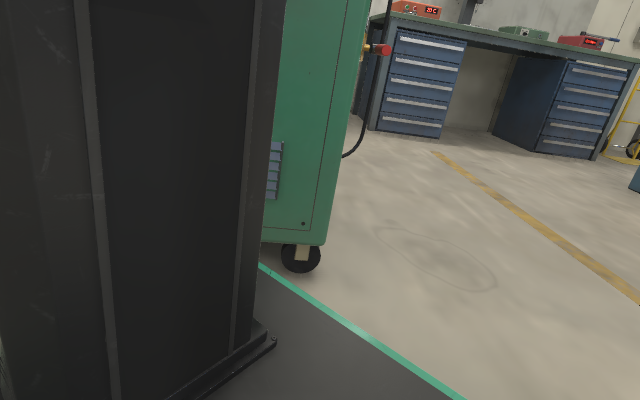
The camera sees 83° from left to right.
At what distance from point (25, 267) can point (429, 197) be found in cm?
156.5

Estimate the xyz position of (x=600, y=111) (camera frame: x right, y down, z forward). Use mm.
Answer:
(2311, -729, 2969)

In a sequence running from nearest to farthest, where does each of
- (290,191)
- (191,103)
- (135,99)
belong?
(135,99)
(191,103)
(290,191)

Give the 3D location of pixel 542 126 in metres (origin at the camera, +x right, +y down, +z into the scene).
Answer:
(1.846, -0.610, 2.990)

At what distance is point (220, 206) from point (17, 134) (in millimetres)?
124

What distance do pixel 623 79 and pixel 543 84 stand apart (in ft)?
1.83

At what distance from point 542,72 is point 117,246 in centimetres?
362.7

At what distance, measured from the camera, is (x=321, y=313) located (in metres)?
0.43

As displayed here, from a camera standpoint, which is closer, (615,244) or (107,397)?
(107,397)

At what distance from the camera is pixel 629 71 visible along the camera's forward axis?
9.414 ft

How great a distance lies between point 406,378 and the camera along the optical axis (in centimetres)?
36.6

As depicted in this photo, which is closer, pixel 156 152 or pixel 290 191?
pixel 156 152

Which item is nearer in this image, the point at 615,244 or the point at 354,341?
the point at 354,341

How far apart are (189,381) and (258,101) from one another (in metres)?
0.24

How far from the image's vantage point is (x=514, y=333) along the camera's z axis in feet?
2.75

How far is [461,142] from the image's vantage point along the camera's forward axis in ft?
9.78

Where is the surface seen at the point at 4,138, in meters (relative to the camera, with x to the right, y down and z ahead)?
(-0.137, -0.027, 0.157)

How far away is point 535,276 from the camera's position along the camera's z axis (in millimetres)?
1101

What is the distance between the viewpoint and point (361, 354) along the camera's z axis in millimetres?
386

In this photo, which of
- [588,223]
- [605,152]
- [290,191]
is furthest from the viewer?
[605,152]

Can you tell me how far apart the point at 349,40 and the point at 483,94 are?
11.190 ft

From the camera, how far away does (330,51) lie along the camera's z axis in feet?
2.24

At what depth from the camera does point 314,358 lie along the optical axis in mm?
371
